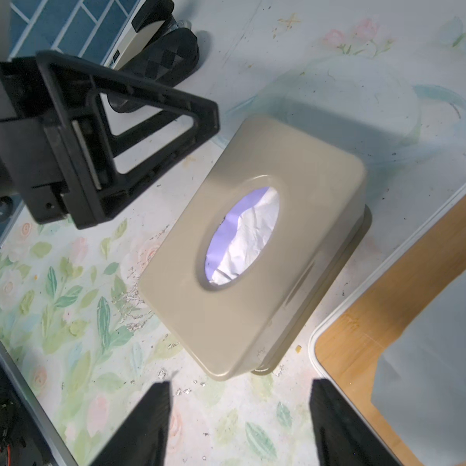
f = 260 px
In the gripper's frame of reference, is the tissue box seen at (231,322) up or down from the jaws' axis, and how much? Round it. It's 5 centimeters down.
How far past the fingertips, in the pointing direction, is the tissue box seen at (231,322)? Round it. I'd say 8 centimeters.
